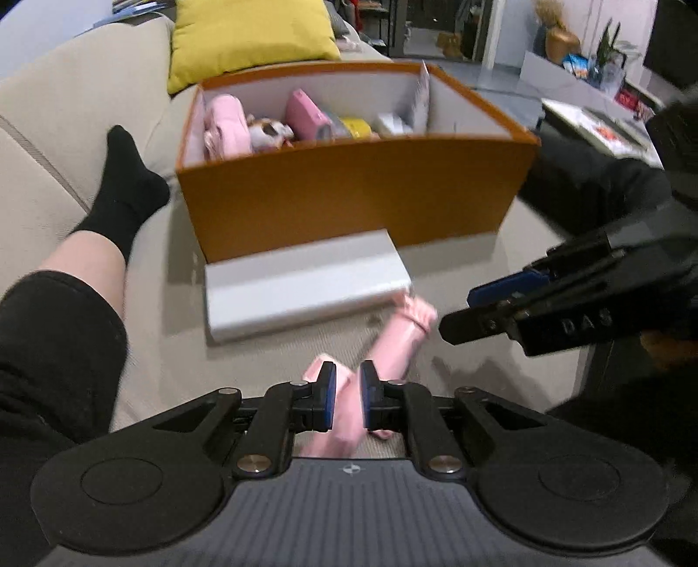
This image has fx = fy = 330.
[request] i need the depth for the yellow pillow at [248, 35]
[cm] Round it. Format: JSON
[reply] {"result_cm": 59}
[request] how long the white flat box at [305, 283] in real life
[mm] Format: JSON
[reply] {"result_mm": 153}
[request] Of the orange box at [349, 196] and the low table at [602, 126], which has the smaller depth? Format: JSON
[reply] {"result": "orange box"}
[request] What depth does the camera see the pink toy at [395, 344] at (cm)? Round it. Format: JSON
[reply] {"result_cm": 20}
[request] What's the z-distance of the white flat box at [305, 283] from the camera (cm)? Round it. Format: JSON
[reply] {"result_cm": 24}
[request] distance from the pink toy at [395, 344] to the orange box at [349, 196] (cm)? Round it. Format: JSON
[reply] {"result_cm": 11}
